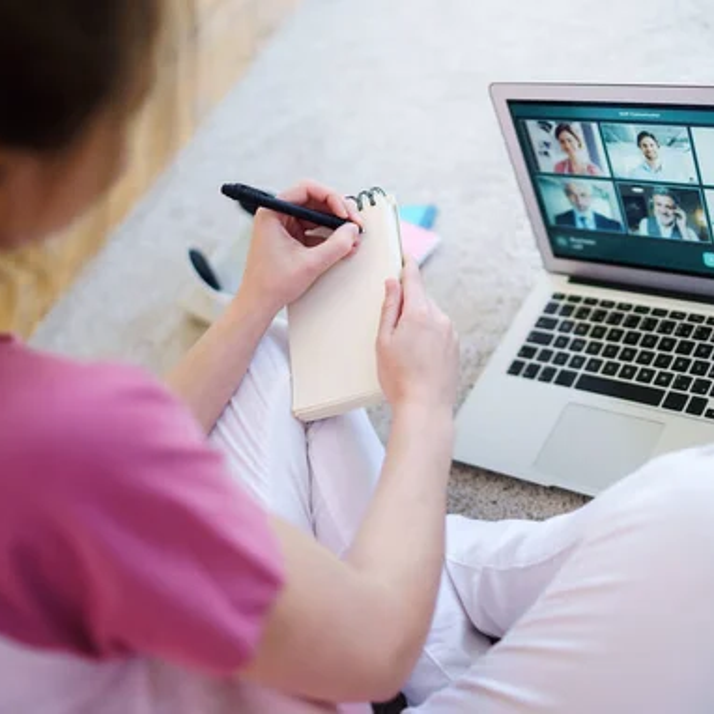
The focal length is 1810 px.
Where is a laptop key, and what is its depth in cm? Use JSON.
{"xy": [621, 389], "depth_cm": 165.9}
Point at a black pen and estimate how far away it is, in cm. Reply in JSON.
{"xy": [277, 204], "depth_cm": 152.2}
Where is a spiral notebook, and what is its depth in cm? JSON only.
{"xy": [344, 320], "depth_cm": 152.0}
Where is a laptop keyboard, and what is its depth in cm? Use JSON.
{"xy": [662, 357], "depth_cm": 166.0}
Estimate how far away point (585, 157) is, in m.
1.648
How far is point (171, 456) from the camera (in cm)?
109.4
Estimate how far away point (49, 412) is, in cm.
107.2
